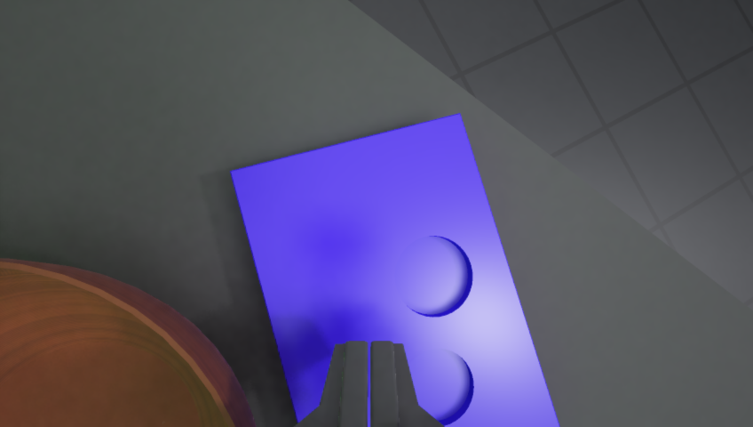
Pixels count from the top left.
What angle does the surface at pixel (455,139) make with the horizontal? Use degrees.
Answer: 0°
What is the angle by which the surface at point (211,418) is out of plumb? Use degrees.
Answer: 56°
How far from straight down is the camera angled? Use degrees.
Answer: 8°
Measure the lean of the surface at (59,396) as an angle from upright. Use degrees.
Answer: 90°
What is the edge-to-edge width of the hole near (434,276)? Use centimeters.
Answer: 3 cm
